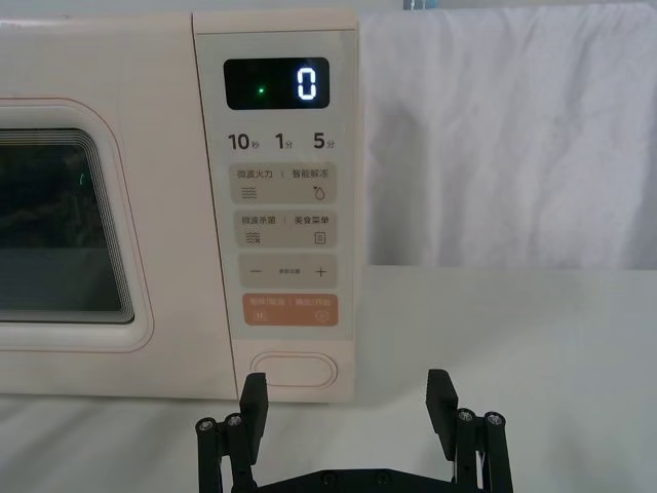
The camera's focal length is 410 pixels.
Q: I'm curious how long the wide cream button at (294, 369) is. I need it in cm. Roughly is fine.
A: about 6 centimetres
